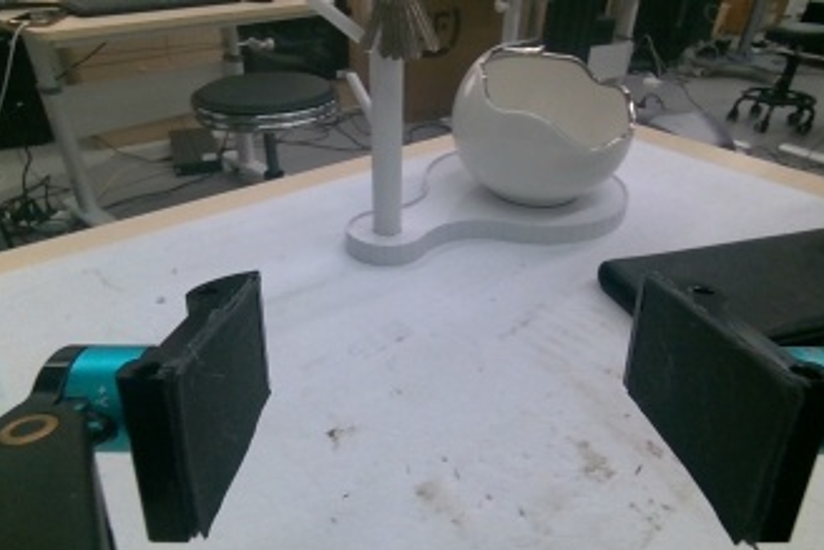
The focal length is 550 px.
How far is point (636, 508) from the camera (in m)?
0.219
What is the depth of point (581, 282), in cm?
35.5
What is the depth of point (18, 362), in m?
0.284
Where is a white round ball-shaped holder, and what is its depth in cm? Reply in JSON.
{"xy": [533, 164], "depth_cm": 37.7}
